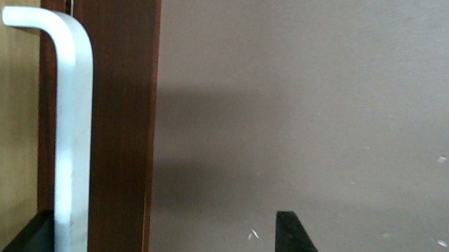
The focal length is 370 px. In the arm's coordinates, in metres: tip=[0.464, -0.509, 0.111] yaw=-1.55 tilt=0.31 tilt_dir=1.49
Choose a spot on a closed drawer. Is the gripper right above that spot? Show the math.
Closed drawer: at (8, 117)
Spot straight below the gripper: (224, 165)
Error right in the image ≈ -0.048 m
Error up in the image ≈ 0.056 m
Image right, in the arm's axes = (cos(yaw), sin(yaw)) = (cos(-1.55), sin(-1.55)) = (0.021, -1.000)
Image up, in the arm's axes = (-sin(yaw), cos(yaw)) = (1.000, 0.021)
Move = error right × image right + error up × image up = -0.048 × (0.021, -1.000) + 0.056 × (1.000, 0.021) = (0.055, 0.049) m
Target = tip + move = (0.464, -0.509) + (0.055, 0.049) = (0.519, -0.460) m
Distance to move = √(0.055² + 0.049²) = 0.074 m
Lined up (within 0.02 m)? 0.074 ≥ 0.02, so no
